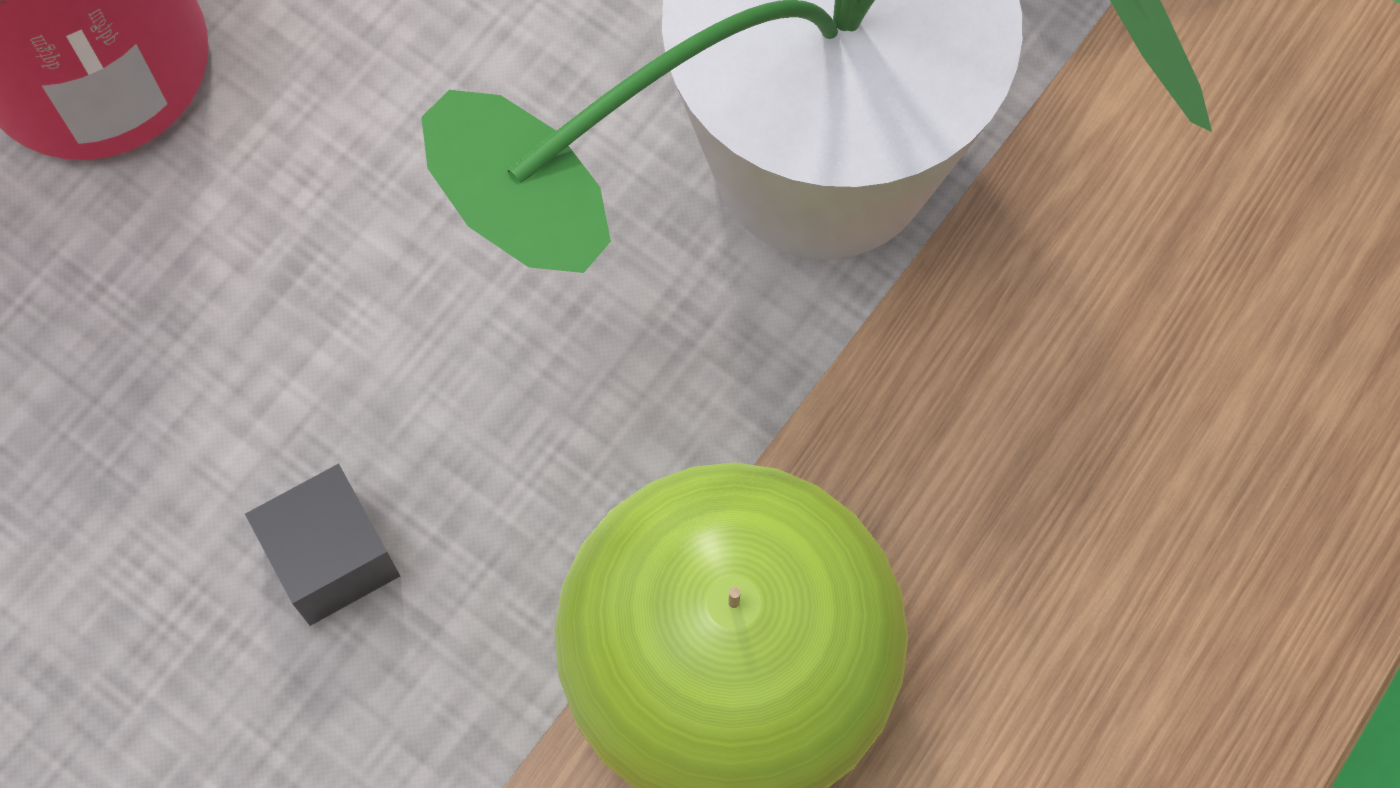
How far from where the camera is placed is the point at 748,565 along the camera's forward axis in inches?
18.97

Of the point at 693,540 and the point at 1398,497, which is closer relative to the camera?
the point at 693,540

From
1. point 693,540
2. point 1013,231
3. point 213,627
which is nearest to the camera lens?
point 693,540

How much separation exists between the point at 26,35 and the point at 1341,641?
362 mm

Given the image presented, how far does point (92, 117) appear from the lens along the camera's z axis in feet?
1.860

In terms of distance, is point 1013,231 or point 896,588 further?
point 1013,231

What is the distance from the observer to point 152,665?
1.809 feet

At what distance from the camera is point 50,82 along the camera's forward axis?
1.789 feet

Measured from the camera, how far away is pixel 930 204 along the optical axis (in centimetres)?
59.2

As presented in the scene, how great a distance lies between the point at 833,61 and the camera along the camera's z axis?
519mm

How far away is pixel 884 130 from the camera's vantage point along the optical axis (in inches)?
20.20

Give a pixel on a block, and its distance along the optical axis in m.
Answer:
[322,545], 0.534 m

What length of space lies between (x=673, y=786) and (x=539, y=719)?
0.067m

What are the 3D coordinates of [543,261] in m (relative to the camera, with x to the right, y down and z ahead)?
(-0.031, -0.026, 0.427)

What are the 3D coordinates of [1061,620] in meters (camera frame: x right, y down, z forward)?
(0.093, 0.058, 0.556)

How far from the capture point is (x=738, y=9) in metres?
0.523

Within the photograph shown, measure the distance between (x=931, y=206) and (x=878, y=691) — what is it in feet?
0.516
